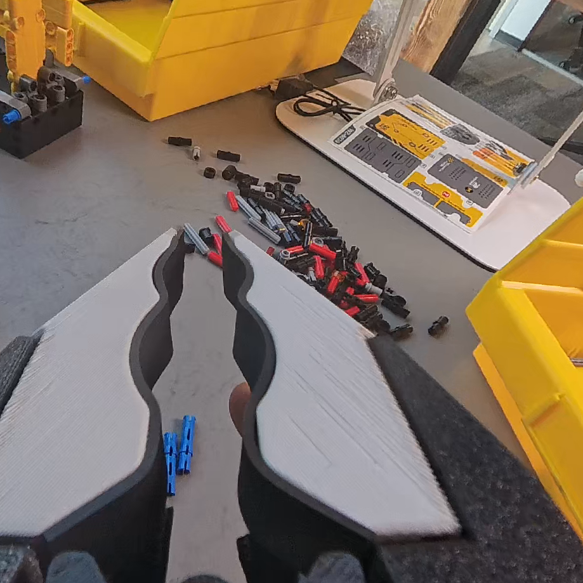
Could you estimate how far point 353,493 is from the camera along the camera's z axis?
71mm

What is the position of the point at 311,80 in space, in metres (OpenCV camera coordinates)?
(0.011, -0.199, 0.488)

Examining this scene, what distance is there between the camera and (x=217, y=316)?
0.255 metres

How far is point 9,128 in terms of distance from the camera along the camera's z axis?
266 millimetres

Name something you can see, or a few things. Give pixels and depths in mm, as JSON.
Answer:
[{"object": "yellow bin", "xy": [194, 21], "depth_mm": 309}, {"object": "yellow assembly", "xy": [26, 34], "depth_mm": 255}]

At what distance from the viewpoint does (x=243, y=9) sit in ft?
1.117

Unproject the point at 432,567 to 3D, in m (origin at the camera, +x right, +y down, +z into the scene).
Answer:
(0.015, 0.032, 0.064)

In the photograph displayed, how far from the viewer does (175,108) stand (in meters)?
0.360

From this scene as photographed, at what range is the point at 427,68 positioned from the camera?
2.599 m

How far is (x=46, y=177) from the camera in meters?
0.277

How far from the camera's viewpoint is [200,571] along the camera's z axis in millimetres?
175
